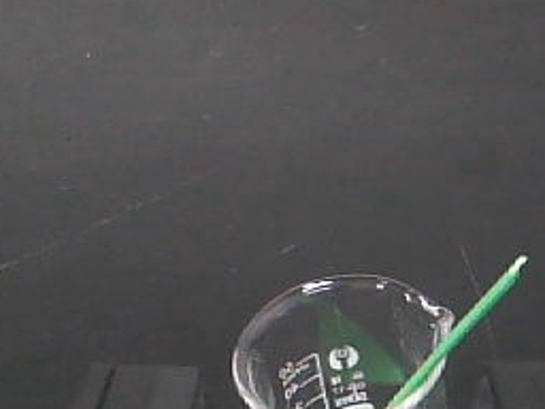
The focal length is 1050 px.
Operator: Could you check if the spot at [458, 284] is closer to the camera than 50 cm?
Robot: yep
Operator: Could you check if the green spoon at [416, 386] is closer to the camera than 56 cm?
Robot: yep
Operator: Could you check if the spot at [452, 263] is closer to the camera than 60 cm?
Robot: yep
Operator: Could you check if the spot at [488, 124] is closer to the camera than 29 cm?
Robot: nope
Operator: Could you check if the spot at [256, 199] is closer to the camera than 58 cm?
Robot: yep
